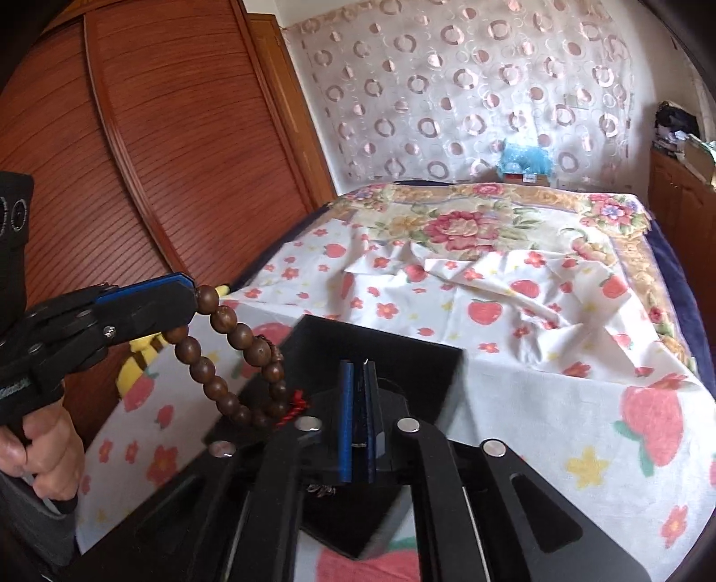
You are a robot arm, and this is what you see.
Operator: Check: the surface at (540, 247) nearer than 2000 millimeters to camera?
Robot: Yep
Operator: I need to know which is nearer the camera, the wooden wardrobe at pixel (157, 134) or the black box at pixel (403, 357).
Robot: The black box.
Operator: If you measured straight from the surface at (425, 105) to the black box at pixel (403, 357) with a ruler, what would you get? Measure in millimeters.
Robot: Around 1884 millimeters.
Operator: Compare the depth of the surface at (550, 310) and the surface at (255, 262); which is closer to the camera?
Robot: The surface at (550, 310) sits closer.
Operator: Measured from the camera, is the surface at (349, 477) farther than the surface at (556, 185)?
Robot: Nope
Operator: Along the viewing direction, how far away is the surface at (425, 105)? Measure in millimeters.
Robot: Approximately 1440 millimeters.
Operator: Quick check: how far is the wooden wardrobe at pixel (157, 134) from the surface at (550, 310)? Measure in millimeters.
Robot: Roughly 1203 millimeters.
